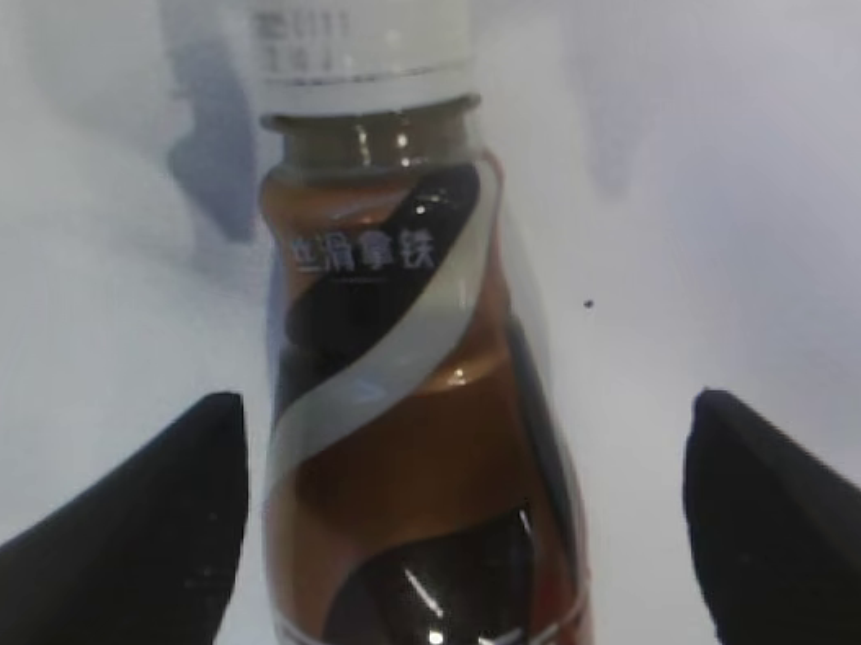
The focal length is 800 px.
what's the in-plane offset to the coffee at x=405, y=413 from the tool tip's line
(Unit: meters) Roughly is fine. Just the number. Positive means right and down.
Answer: [-0.01, -0.01]
